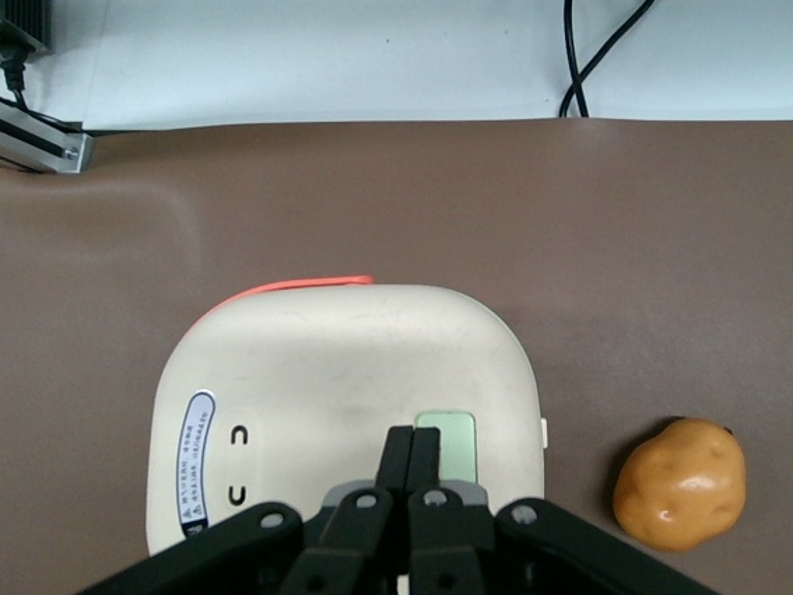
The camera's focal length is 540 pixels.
> For a person standing where the camera is and facing the same way, which hand, right or left, is nearer to the brown potato?
right
> Sliding the camera sideways to centre the brown potato, which way should it move, left or right?
right
